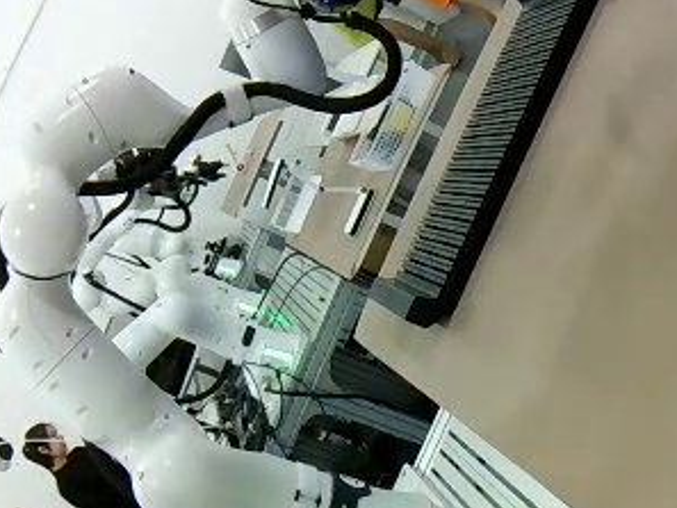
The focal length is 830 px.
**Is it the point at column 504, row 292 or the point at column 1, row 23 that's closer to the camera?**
point at column 504, row 292

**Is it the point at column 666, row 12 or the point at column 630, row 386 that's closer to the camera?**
point at column 630, row 386

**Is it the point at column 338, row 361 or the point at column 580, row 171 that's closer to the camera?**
point at column 580, row 171

